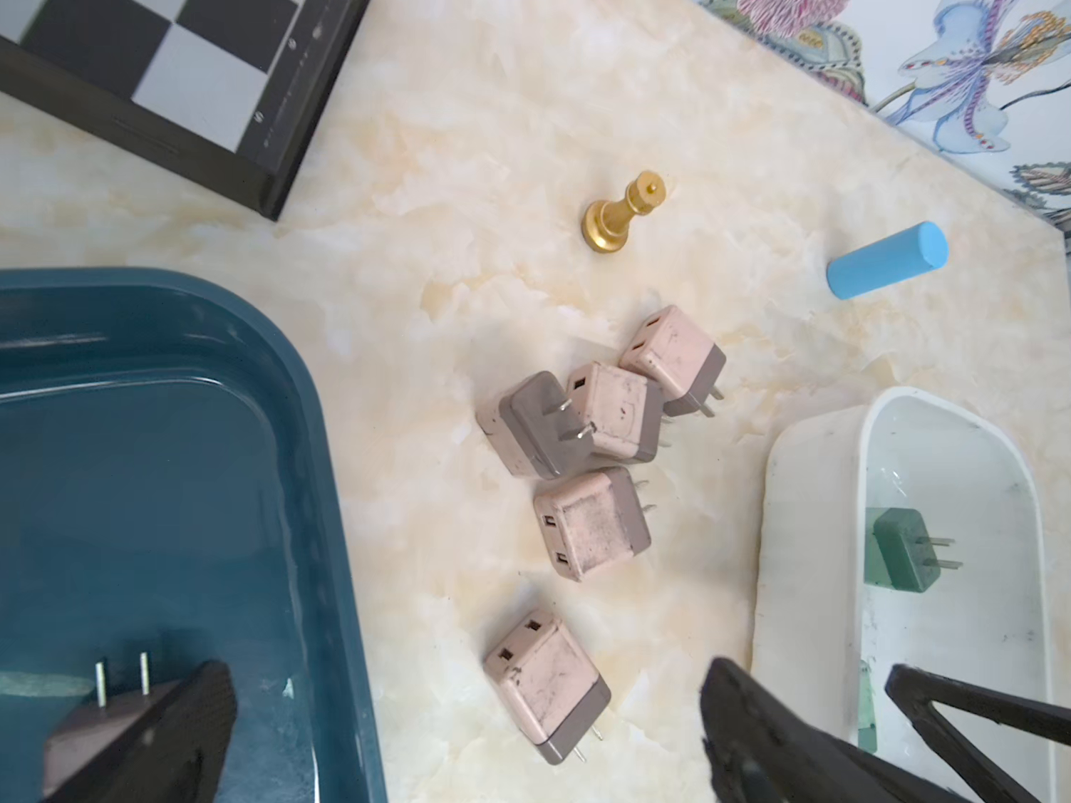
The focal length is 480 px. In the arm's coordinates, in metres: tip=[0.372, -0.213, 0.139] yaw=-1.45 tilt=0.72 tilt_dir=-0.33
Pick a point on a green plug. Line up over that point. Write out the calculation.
Green plug: pixel (906, 565)
Where the gripper would land: (367, 587)
Gap right in the image ~ 0.288 m
Gap up in the image ~ 0.002 m
Image right, in the arm's axes = (cos(yaw), sin(yaw)) = (cos(-1.45), sin(-1.45)) = (0.121, -0.993)
Image up, in the arm's axes = (-sin(yaw), cos(yaw)) = (0.993, 0.121)
Move = gap right * image right + gap up * image up = 0.288 * (0.121, -0.993) + 0.002 * (0.993, 0.121) = (0.037, -0.286) m
New position = tip + move = (0.372, -0.213) + (0.037, -0.286) = (0.409, -0.499) m
Distance to move = sqrt(0.037**2 + (-0.286)**2) = 0.288 m
Lined up before moving (within 0.02 m)? 0.288 >= 0.02, so no
